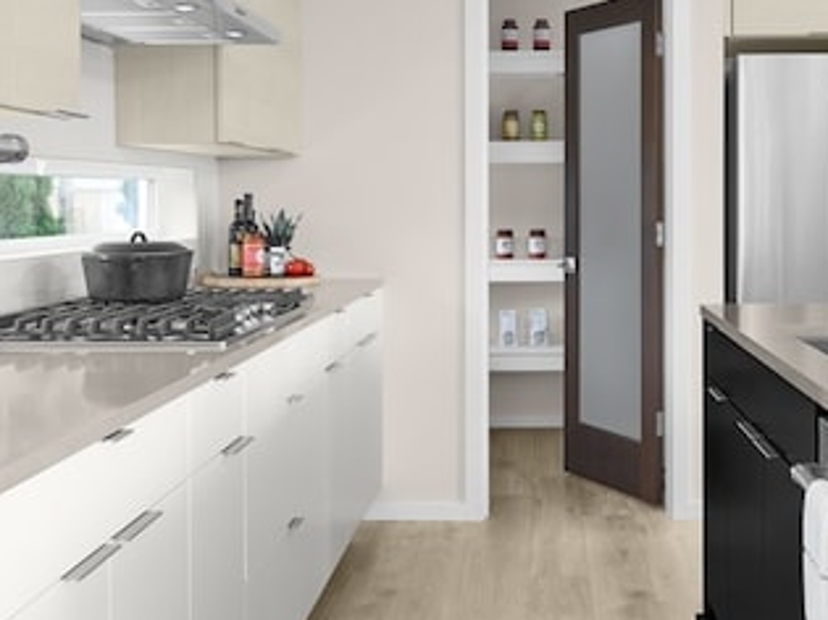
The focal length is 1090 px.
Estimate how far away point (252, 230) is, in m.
3.756
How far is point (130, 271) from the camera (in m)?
2.688
